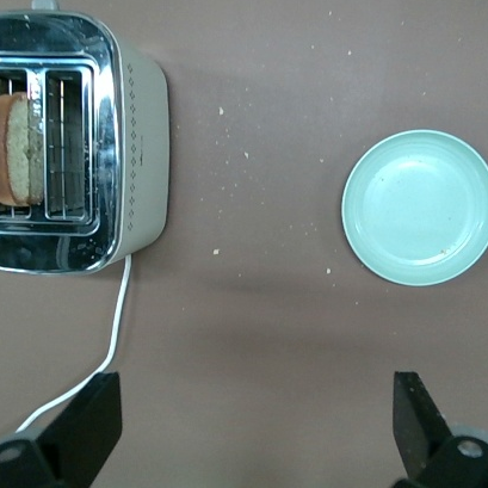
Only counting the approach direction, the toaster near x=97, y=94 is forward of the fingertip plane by 27.2 cm.
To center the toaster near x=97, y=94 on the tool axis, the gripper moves 16.5 cm left and 14.2 cm up.
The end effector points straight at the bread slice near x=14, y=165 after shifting 23.0 cm left and 7.7 cm up.
